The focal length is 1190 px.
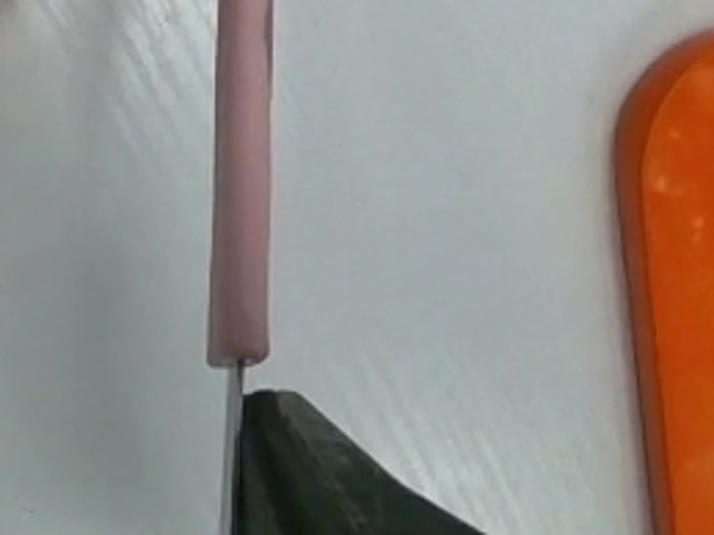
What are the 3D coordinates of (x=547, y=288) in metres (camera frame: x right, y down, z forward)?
(0.035, 0.004, 0.245)

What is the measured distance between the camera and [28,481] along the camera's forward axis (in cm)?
22.0

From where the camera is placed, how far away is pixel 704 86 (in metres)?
0.240

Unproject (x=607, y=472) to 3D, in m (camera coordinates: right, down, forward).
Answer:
(0.050, 0.042, 0.262)

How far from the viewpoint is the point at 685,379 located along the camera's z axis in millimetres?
256

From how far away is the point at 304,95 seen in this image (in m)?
0.217

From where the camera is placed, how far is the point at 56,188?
0.679 feet

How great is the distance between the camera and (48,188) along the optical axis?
20.6cm

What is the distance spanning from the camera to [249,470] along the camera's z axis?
12.8cm

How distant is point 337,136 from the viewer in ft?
0.727

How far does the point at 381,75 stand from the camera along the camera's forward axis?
22.1 centimetres
